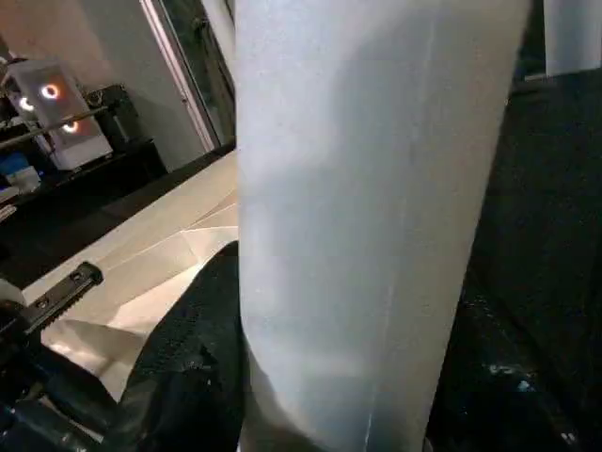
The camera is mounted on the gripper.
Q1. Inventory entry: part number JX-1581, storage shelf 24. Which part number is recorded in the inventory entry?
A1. The recorded part number is JX-1581.

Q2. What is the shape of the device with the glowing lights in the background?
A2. It is box-shaped.

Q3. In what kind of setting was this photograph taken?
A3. It appears to have been taken indoors, in a room with equipment in the background.

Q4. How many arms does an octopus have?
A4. Eight arms

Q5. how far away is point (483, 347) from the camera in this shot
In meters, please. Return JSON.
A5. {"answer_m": 0.065}

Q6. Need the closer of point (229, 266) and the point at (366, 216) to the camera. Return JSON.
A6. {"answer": "point at (366, 216)"}

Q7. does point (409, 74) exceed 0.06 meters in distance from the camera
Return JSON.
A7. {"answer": false}

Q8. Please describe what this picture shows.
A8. A large, pale, smooth object stands close to the camera between dark gripper parts, with a cream-coloured faceted surface and a device with glowing rings in the background.

